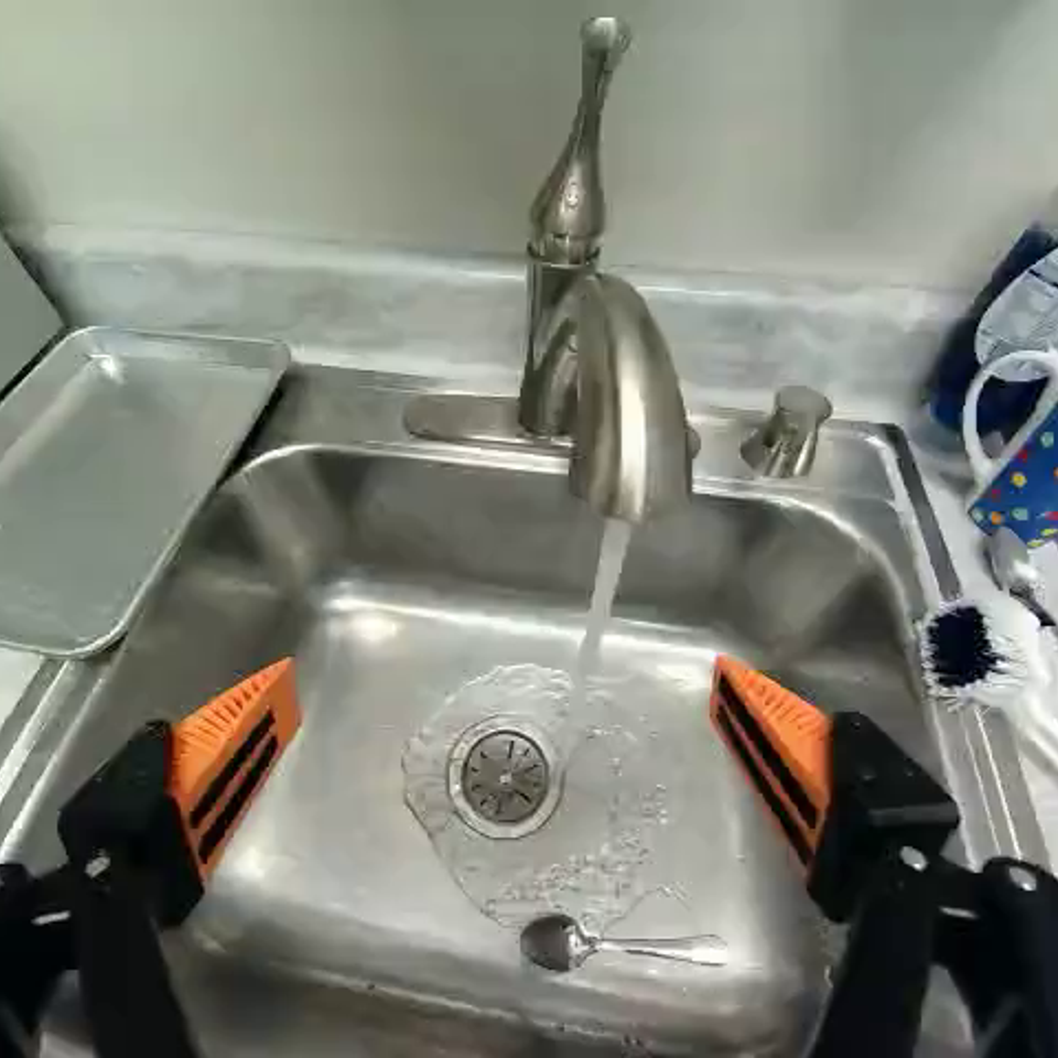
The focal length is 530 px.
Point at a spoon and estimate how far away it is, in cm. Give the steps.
Location: (556, 942)
Endpoints: (521, 942), (724, 942)
Apparent span = 724 - 521 = 203 px
Actual span ~ 16.9 cm
Distance = focal length * actual span / apparent span = 530 * 16.9 / 203 = 44.1 cm
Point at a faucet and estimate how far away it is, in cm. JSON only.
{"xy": [600, 386], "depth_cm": 21.7}
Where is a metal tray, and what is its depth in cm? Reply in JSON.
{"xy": [36, 538], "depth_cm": 41.7}
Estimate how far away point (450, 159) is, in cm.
40.5
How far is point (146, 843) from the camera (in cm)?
10.9
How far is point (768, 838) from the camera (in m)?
0.467
